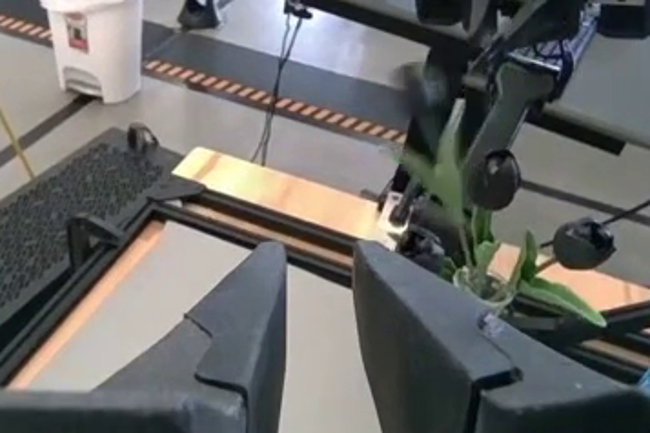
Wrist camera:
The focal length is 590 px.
Operator: wrist view, how much up or down to line the jaws with the green leaf near (547, 292) in inches? Roughly is fine. Write numbers in words.
Robot: down: seven inches
Operator: Is the green leaf near (547, 292) still farther away than 5 inches along the line the tool tip is pointing?
Robot: yep
Operator: For alignment with the green leaf near (547, 292), would you move the gripper left or right?
Robot: right
